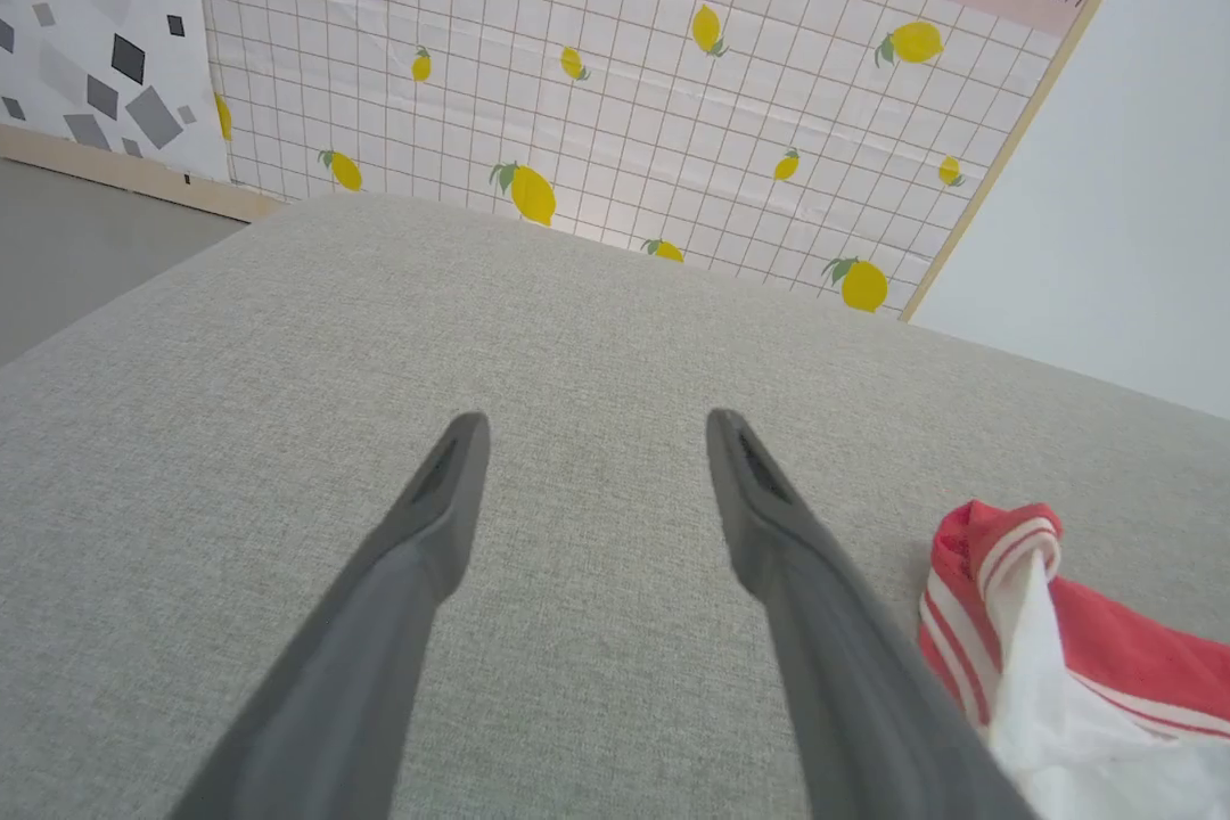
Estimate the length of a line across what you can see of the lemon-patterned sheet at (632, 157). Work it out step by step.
Real size ~ 124.7 cm
Endpoints: (230, 157), (997, 157)
Size in the image = 997 - 230 = 767 px
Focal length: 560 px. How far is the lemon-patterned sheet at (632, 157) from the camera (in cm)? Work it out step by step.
Depth = focal length * real size / size in the image = 560 * 124.7 / 767 = 91.0 cm
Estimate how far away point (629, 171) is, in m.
0.884
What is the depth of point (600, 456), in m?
0.249
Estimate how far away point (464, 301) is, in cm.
33.1
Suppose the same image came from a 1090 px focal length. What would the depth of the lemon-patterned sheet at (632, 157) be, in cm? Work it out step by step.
Depth = focal length * real size / size in the image = 1090 * 124.7 / 767 = 177.2 cm
